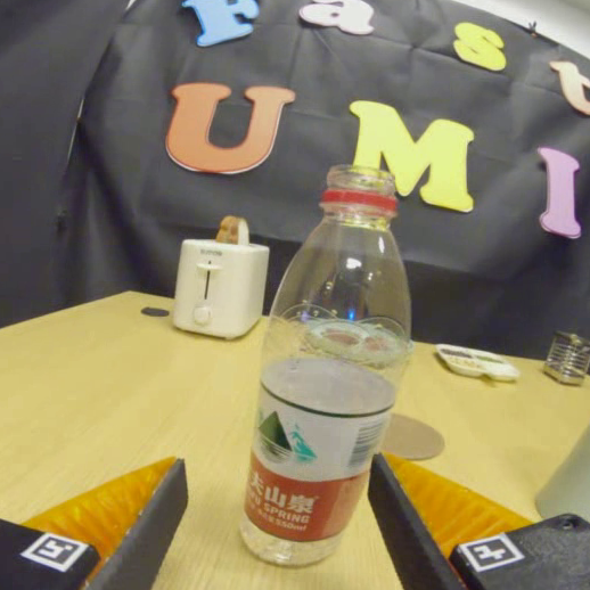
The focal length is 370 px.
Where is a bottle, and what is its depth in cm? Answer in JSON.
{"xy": [336, 341], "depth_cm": 13.4}
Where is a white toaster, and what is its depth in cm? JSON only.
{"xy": [219, 267], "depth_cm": 59.6}
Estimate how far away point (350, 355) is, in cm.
13.4
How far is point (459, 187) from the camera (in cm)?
81.8
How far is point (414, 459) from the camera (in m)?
0.303
